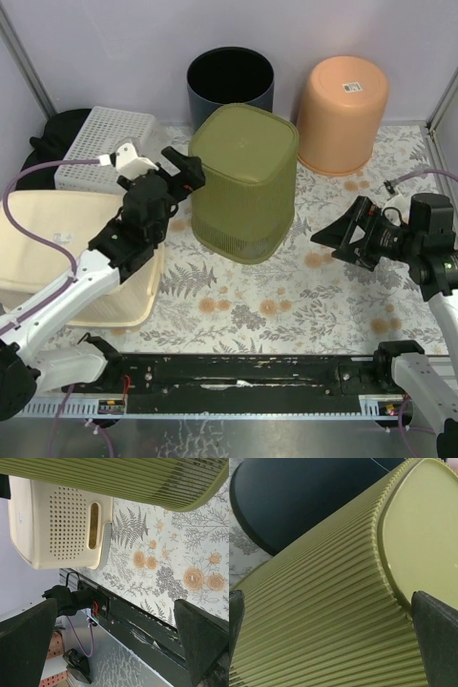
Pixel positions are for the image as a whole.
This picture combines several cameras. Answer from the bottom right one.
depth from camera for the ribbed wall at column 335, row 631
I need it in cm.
Close to 18.0 cm.

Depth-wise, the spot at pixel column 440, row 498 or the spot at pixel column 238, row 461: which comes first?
The spot at pixel column 440, row 498 is the nearer one.

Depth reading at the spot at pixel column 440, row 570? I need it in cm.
Maybe 20.1 cm.

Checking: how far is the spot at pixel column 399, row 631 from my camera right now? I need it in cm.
16.1 cm.

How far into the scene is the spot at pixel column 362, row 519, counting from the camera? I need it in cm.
The depth is 17.9 cm.

